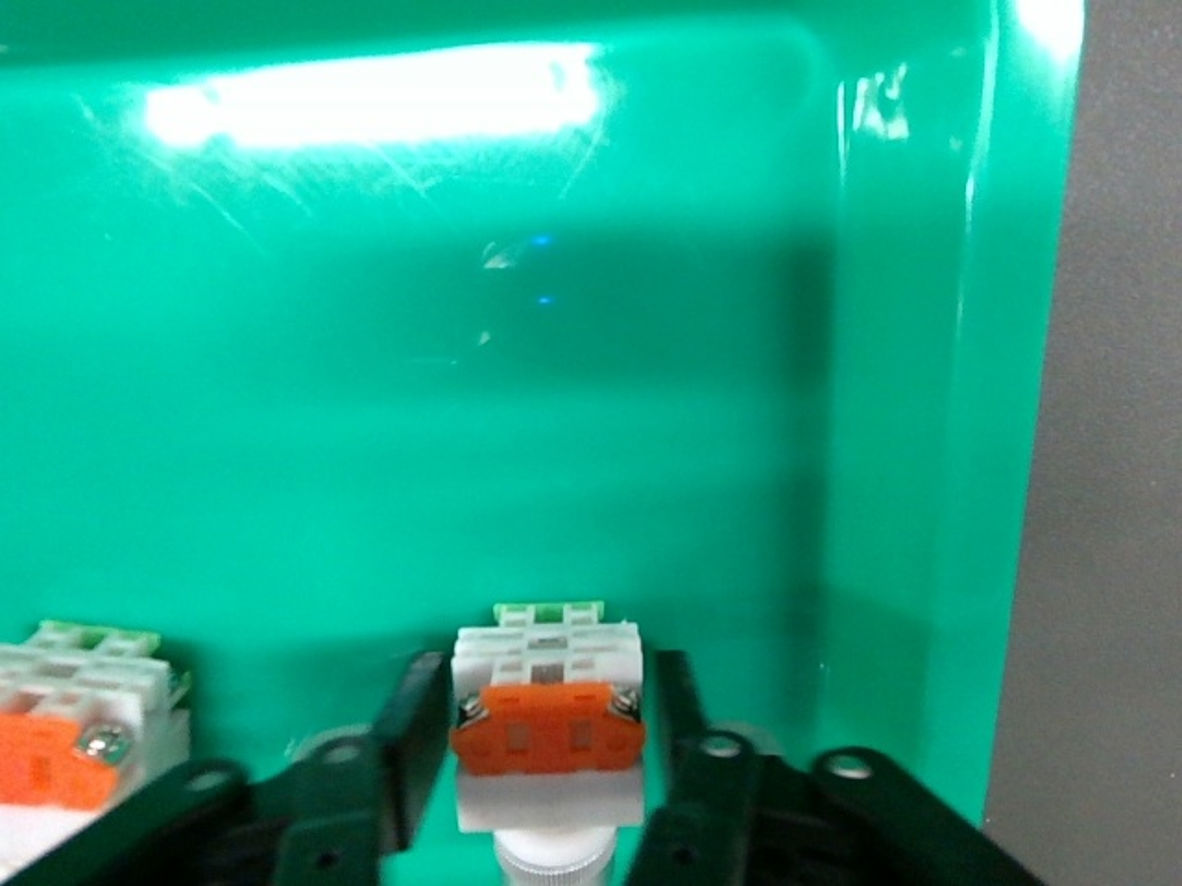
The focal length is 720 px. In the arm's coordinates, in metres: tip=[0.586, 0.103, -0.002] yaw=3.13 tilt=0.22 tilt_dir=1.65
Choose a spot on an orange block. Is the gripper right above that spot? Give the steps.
Orange block: at (551, 728)
Going straight down, the gripper lands at: (551, 721)
Gap right in the picture ≈ 0.002 m
Gap up in the picture ≈ 0.020 m
Picture right, in the arm's axes = (cos(yaw), sin(yaw)) = (cos(3.13), sin(3.13)) = (-1.000, 0.012)
Picture up, in the arm's axes = (-sin(yaw), cos(yaw)) = (-0.012, -1.000)
Move = gap right × picture right + gap up × picture up = 0.002 × (-1.000, 0.012) + 0.020 × (-0.012, -1.000) = (-0.002, -0.020) m
New position = tip + move = (0.586, 0.103) + (-0.002, -0.020) = (0.584, 0.083) m
Length of the move = √((-0.002)² + (-0.020)²) = 0.02010 m
Lined up (within 0.02 m)? 0.02010 ≥ 0.02, so no
